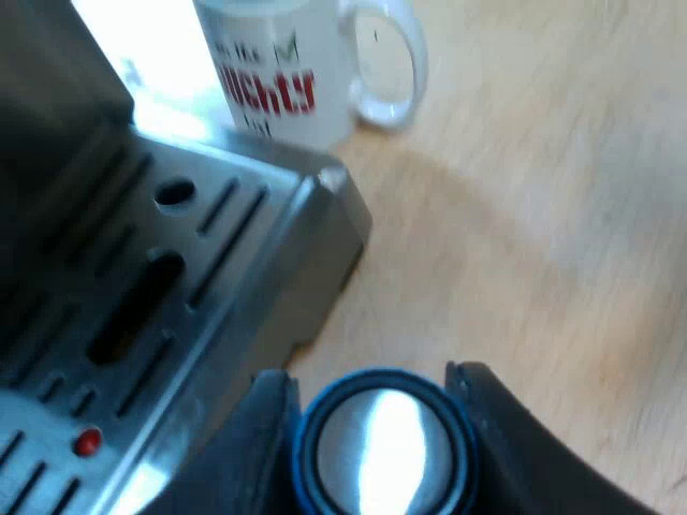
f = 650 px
Depth of pixel x=636, y=339 from the viewer?
294 mm
Depth of the blue tamper @ x=381, y=451 from the viewer?
89 mm
Depth of pixel x=104, y=151 from the viewer?
319 mm
Depth of pixel x=581, y=366 from the viewer?
290 mm
Depth of pixel x=638, y=88 from the viewer?
382 mm
Depth of pixel x=556, y=462 from the viewer?
81 mm
So how far away from us is pixel x=469, y=270 in this picture?
325 mm
How far is the blue tamper @ x=381, y=451 located from pixel x=581, y=366?
224 mm
